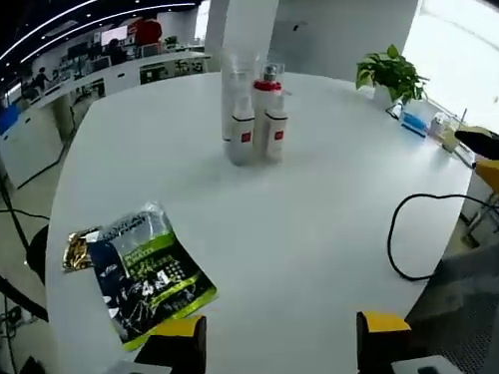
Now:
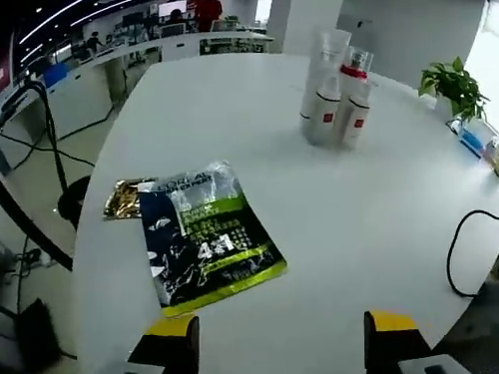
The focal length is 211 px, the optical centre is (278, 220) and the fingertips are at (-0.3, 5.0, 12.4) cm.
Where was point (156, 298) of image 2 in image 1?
[117, 336]
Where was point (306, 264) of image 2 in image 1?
[236, 283]
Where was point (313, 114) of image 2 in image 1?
[232, 136]
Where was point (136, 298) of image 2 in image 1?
[102, 338]
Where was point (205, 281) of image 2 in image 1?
[152, 315]
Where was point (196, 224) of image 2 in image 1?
[136, 266]
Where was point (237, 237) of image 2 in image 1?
[171, 271]
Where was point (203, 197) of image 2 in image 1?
[139, 239]
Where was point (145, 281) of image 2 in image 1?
[106, 323]
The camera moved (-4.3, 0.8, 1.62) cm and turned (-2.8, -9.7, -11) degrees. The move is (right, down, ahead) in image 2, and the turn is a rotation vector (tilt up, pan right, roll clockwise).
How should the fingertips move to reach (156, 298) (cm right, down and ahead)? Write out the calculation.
Same point in image 1: (117, 336)
Lens distortion: too large to triangulate
Depth by eye ≈ 14.8 cm
Right of the camera ≈ -10.3 cm
Down from the camera ≈ 6.6 cm
Offset = (right, down, depth) - fingertips = (-10.3, 6.6, 14.8) - (-0.3, 5.0, 12.4) = (-10.0, 1.6, 2.4) cm
Between the fingers? no
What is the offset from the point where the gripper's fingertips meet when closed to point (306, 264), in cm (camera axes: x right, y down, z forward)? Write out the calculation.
Same point in image 1: (236, 283)
Lens distortion: too large to triangulate
Depth by eye ≈ 19.0 cm
Right of the camera ≈ 2.6 cm
Down from the camera ≈ 4.1 cm
Offset = (right, down, depth) - fingertips = (2.6, 4.1, 19.0) - (-0.3, 5.0, 12.4) = (2.9, -0.9, 6.6) cm
Between the fingers? no
